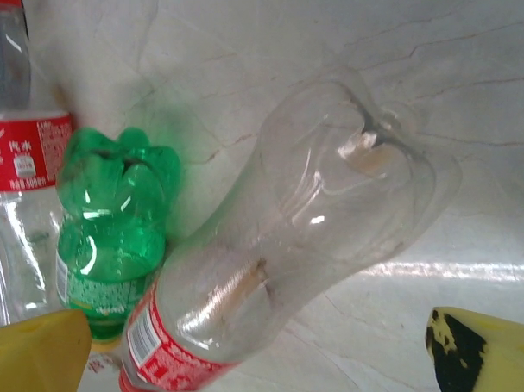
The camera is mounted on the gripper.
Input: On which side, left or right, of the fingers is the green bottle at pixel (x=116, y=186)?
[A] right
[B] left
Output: B
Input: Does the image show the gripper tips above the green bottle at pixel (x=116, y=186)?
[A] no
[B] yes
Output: A
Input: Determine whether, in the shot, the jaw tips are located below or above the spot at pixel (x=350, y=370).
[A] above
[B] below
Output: A
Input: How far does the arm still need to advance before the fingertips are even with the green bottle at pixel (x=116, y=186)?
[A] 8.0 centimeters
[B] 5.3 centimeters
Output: A
